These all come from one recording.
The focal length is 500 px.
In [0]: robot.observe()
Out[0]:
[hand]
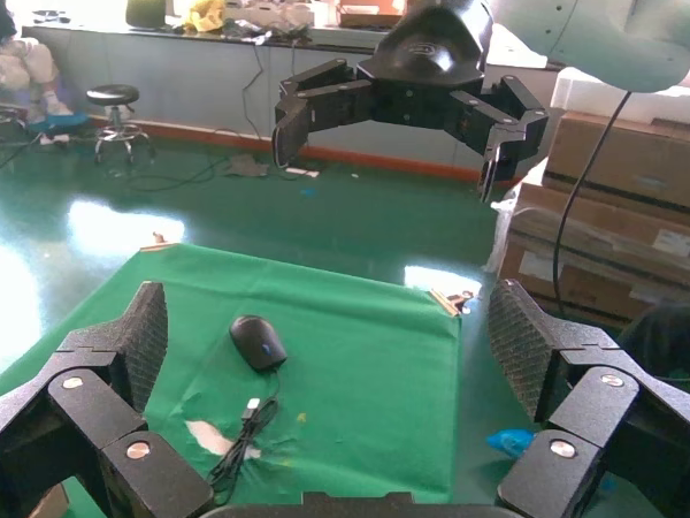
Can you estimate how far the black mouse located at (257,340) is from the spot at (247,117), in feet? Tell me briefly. Looks like 9.3 feet.
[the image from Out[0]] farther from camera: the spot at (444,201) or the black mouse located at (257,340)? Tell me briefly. I think the spot at (444,201).
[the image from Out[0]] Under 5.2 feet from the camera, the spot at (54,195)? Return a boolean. false
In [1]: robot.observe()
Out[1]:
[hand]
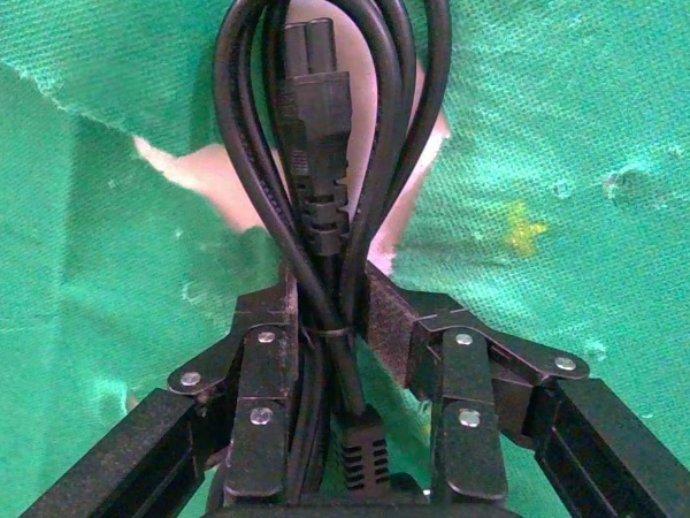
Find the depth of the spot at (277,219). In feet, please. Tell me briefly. Somewhere near 0.4 feet.
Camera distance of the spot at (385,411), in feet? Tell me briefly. Around 0.6 feet.
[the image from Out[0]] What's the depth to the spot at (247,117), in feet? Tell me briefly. It's roughly 10.7 feet from the lens.
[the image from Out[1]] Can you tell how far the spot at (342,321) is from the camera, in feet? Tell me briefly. It's about 0.5 feet away.
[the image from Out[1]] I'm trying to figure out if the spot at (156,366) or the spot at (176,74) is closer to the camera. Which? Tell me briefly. The spot at (176,74) is nearer the lens.
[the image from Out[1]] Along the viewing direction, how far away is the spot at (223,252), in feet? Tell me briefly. Roughly 0.6 feet from the viewpoint.
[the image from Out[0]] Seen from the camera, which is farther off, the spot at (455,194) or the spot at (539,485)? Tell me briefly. The farther one is the spot at (455,194).
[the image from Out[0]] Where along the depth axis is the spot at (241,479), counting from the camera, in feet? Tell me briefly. The spot at (241,479) sits about 1.8 feet away.
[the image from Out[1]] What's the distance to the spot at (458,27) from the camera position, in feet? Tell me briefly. That's 0.5 feet.
